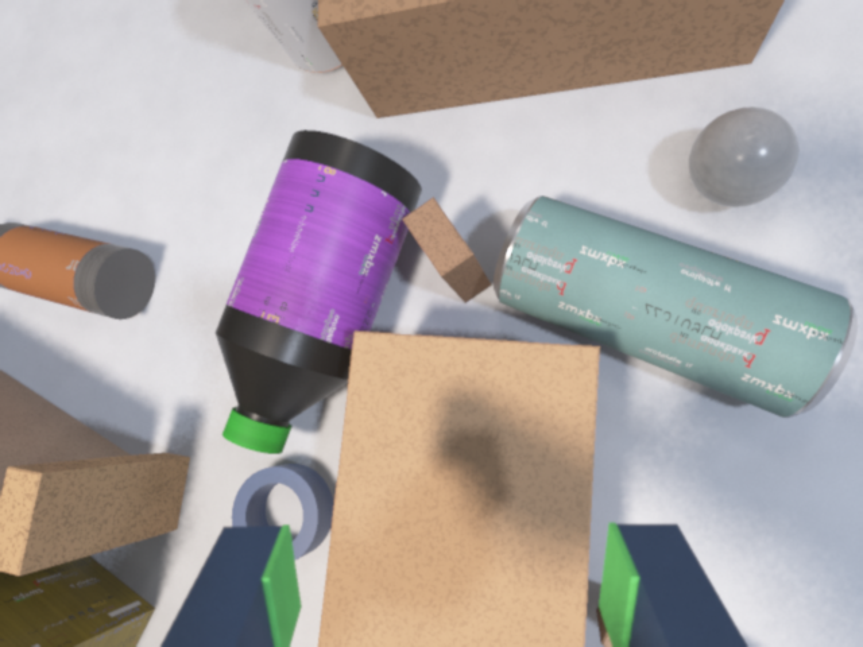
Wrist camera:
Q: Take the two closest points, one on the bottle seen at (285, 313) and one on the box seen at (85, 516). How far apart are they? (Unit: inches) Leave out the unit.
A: 1.9
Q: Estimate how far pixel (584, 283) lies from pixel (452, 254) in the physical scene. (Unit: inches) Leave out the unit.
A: 2.2
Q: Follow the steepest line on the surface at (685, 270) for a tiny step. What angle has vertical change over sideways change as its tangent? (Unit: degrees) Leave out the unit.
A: 20
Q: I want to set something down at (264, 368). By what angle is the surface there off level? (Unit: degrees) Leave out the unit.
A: 40
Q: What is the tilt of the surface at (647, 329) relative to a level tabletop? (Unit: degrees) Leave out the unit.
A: 41
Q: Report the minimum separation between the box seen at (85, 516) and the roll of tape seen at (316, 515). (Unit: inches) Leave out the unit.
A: 1.7
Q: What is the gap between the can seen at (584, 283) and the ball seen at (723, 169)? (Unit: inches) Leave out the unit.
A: 1.1
